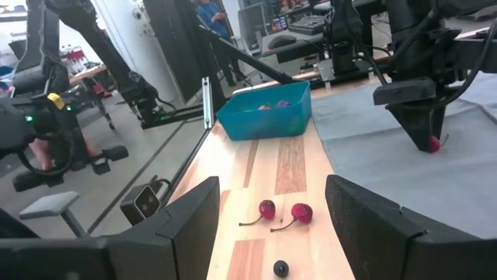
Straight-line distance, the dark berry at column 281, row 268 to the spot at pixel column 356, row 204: 202 mm.
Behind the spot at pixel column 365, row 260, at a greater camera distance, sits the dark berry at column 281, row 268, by 175 mm.
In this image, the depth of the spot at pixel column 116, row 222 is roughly 1770 mm.
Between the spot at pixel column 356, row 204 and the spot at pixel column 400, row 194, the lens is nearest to the spot at pixel column 356, row 204.
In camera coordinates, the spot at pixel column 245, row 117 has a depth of 504 mm.
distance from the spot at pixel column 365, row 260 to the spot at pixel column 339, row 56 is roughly 654 mm
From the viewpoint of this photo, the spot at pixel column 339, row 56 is 646 mm away.
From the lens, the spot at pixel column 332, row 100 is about 587 mm away.
